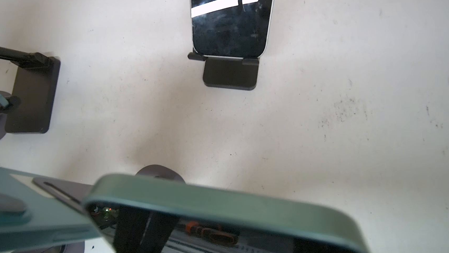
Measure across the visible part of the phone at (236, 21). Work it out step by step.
True size ≈ 9.5 cm
Opposite edges: (192, 21), (269, 21)
Size in pixels = 269 - 192 = 77 px
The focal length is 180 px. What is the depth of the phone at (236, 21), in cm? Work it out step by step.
Depth = focal length * true size / size in pixels = 180 * 9.5 / 77 = 22.2 cm
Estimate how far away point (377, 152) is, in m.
0.199
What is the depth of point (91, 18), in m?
0.302
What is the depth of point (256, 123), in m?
0.225
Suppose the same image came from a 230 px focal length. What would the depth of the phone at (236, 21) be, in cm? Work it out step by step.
Depth = focal length * true size / size in pixels = 230 * 9.5 / 77 = 28.4 cm
